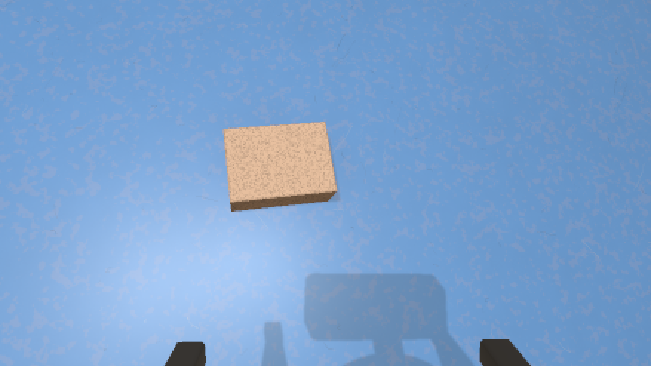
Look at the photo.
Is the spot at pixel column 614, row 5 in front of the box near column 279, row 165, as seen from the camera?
nope
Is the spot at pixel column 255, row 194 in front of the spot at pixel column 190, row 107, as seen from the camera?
yep
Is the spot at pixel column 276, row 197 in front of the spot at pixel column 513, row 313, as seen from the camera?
yep
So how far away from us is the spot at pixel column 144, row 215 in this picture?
22.8 centimetres
